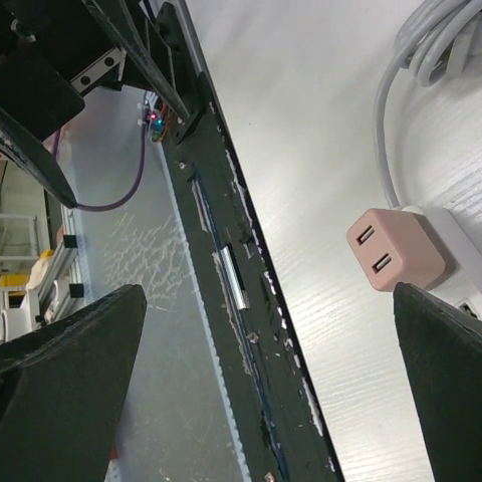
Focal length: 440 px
1. Is the separation between the white power strip located at x=472, y=290 and the tool tip below 80 mm?
nope
2. Determine if the end effector, advanced 34 mm along its pointing direction, would still be short of the plug located at x=393, y=240.
yep
3. Is the plug located at x=393, y=240 sitting left or right of the fingertips?
right
